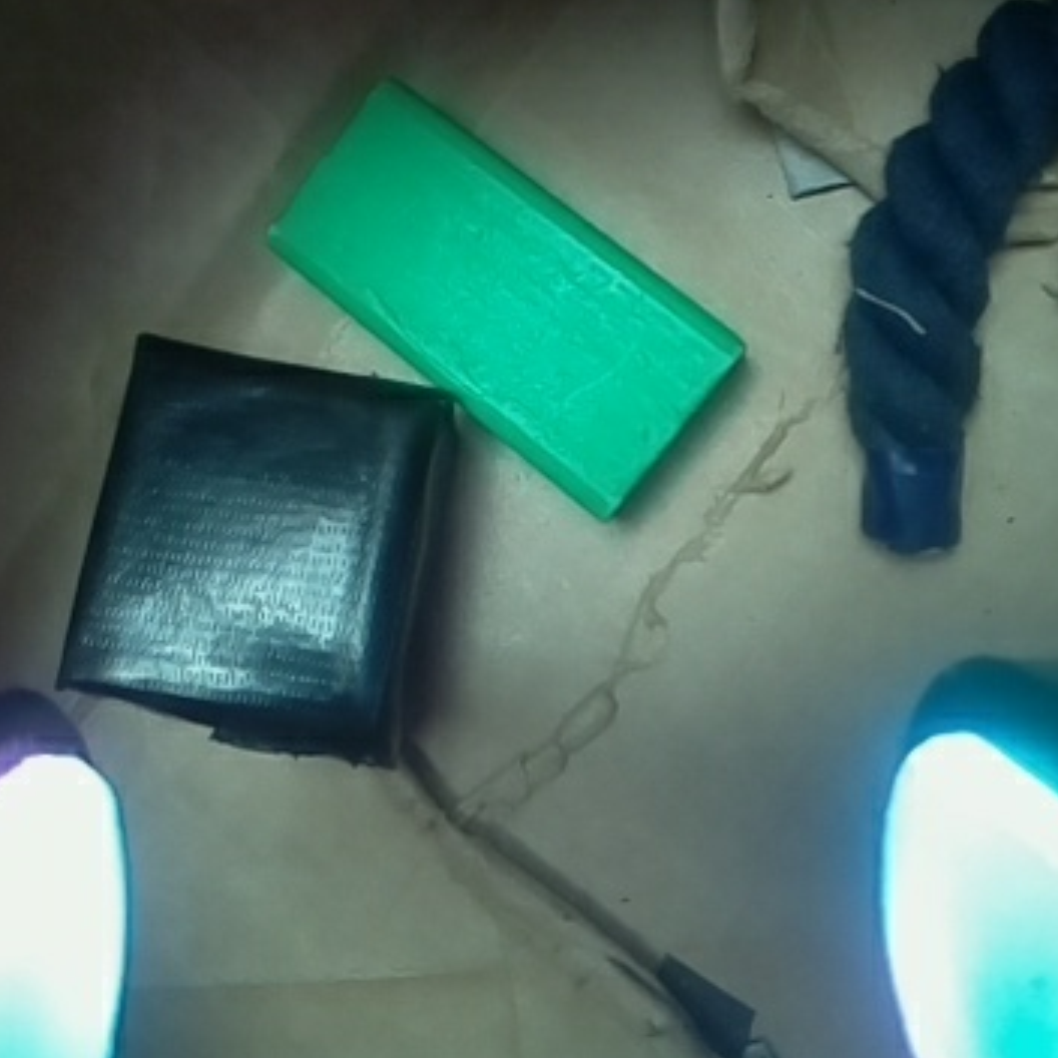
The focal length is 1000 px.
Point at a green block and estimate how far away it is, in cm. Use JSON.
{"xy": [512, 293], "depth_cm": 12.9}
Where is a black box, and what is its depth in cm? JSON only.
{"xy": [262, 542], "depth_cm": 12.2}
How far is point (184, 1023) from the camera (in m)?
0.138
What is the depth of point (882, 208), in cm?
12.2
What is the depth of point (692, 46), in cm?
14.0
